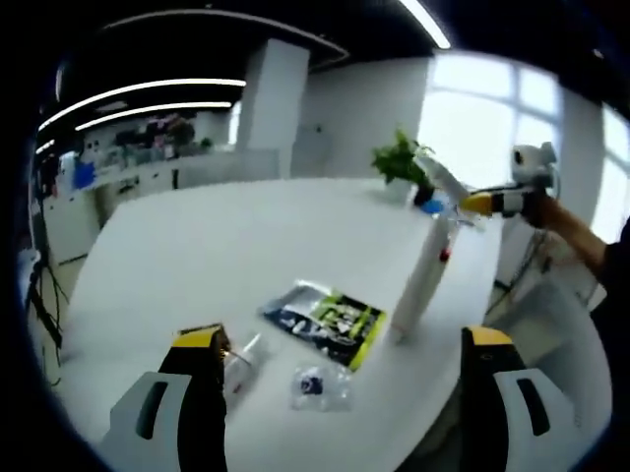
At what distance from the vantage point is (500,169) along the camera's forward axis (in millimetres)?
1590

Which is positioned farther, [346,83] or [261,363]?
[346,83]

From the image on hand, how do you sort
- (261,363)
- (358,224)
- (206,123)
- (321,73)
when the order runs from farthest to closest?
(206,123) > (321,73) > (358,224) > (261,363)

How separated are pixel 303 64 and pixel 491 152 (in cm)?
256.8

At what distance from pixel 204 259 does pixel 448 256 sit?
1.385 feet

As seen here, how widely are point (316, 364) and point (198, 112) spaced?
556.6 cm

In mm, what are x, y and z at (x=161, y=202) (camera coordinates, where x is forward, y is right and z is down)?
(615, -700, -163)

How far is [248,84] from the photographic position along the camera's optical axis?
2.009 metres

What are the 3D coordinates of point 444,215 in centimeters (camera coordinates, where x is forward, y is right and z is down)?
(17.8, 10.3, -2.5)

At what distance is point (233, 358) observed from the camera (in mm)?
170

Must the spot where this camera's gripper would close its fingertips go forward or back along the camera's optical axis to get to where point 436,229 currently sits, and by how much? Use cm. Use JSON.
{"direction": "forward", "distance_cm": 5.3}

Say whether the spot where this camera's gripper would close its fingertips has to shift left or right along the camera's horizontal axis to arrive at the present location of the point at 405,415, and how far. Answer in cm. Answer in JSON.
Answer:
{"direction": "right", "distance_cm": 7.7}

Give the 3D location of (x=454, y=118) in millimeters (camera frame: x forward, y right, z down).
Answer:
(1744, 1319, -1375)

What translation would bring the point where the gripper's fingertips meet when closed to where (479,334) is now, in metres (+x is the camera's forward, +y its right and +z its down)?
(-0.040, 0.080, -0.001)

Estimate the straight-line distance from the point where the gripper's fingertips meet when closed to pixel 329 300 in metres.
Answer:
0.197

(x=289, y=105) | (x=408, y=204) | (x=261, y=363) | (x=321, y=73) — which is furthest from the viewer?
(x=321, y=73)

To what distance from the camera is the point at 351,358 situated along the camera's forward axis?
0.741 ft

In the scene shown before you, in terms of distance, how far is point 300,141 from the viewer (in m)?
3.144

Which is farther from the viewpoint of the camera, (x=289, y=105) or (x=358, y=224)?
(x=289, y=105)

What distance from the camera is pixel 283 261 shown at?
40.2 cm

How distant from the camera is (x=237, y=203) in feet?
2.254

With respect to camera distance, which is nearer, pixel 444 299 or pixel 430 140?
pixel 444 299

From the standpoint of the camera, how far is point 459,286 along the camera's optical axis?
402 mm

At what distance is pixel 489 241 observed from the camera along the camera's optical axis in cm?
75.7

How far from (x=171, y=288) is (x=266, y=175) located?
1780 mm

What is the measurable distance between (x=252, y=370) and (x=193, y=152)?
3638 mm

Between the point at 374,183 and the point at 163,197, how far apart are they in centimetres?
137.8
